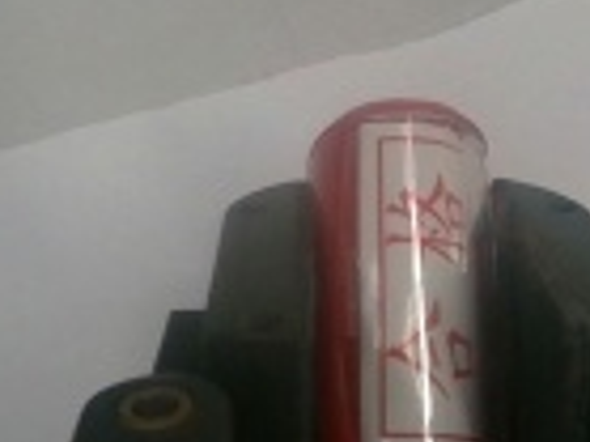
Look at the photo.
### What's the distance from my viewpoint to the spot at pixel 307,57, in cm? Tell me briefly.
Maybe 15.2 cm.

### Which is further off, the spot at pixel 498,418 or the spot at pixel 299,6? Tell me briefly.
The spot at pixel 299,6 is the more distant one.

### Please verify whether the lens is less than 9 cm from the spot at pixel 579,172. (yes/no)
no

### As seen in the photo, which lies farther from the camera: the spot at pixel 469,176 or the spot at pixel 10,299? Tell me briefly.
The more distant is the spot at pixel 10,299.

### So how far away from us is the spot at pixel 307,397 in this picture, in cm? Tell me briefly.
Depth: 7.8 cm.

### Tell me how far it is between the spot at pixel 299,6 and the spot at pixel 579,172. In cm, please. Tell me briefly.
About 5.4 cm.

